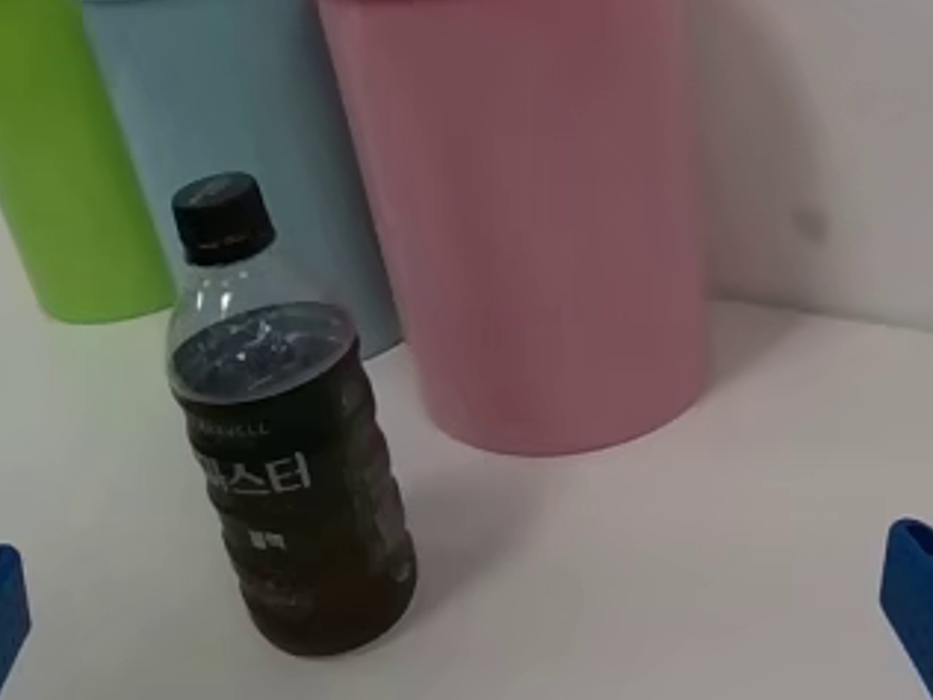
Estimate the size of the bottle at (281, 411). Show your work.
Real size ≈ 18.4 cm
Opposite edges: (204, 178), (359, 644)
Size in the image = sqrt((359 - 204)^2 + (644 - 178)^2) = 491 px
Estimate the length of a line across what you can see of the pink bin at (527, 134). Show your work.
Real size ≈ 14.3 cm
Opposite edges: (371, 199), (694, 158)
Size in the image = sqrt((694 - 371)^2 + (199 - 158)^2) = 326 px
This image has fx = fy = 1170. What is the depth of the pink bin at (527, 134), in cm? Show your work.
Depth = focal length * real size / size in the image = 1170 * 14.3 / 326 = 51.3 cm
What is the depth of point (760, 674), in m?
0.395
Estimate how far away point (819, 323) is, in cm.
59.2
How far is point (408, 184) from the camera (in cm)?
49.8
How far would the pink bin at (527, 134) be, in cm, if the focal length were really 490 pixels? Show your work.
Depth = focal length * real size / size in the image = 490 * 14.3 / 326 = 21.5 cm
